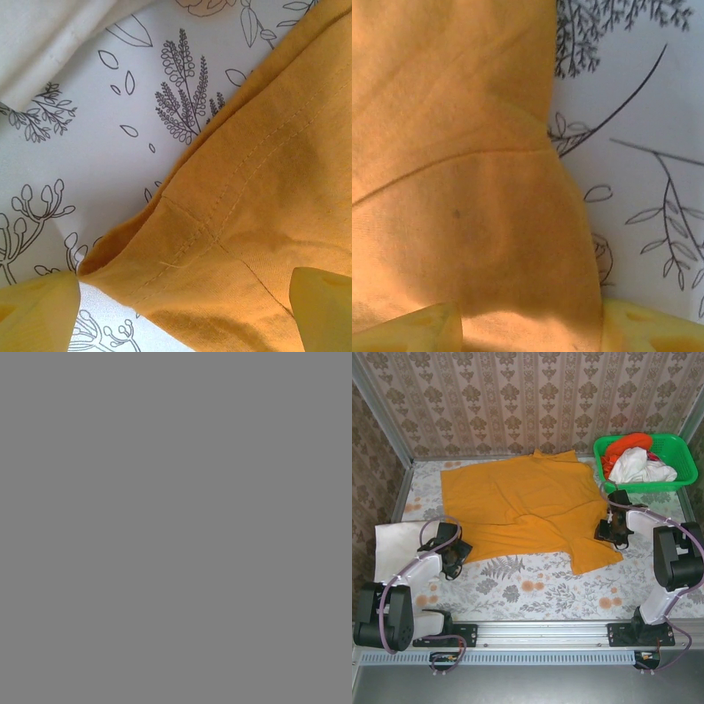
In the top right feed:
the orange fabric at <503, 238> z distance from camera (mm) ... 89
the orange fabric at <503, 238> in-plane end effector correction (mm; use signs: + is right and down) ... -6, -22
